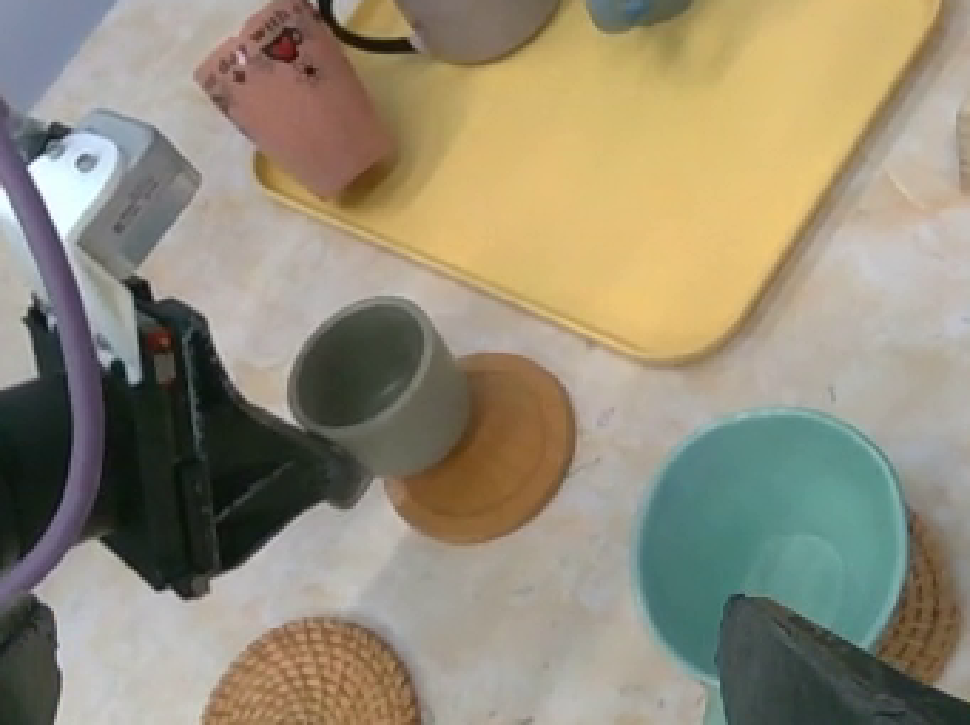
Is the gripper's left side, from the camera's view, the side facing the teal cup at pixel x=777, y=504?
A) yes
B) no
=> B
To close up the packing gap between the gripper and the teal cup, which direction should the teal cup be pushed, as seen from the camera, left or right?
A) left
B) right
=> A
